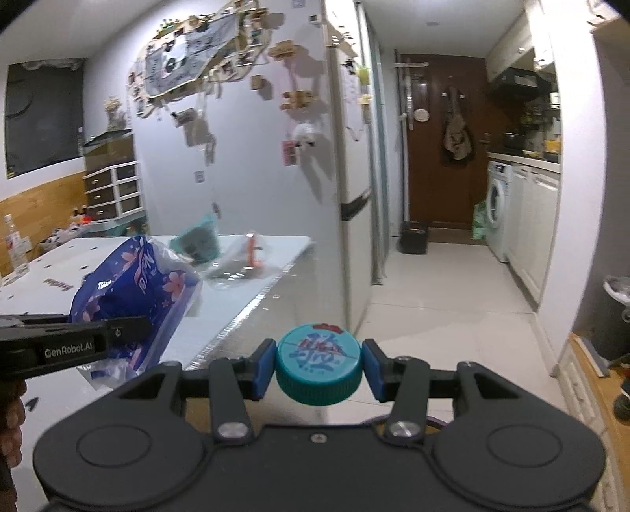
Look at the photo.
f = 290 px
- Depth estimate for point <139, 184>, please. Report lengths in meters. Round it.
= 1.4
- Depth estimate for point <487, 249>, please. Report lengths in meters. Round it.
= 2.5
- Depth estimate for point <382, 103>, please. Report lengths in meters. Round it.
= 2.0
